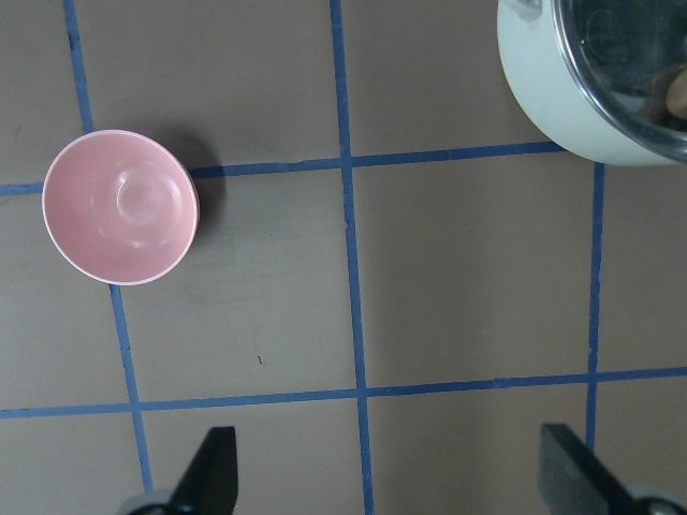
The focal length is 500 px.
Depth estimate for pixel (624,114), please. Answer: Approx. 0.352m
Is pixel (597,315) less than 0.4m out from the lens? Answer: No
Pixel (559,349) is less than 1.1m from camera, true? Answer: Yes
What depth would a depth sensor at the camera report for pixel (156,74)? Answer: Approx. 0.457m
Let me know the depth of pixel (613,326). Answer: Approx. 0.502m
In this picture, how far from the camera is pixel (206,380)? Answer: Approx. 0.518m
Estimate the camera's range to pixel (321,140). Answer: Approx. 0.468m
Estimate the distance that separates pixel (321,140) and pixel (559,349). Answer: Approx. 0.319m
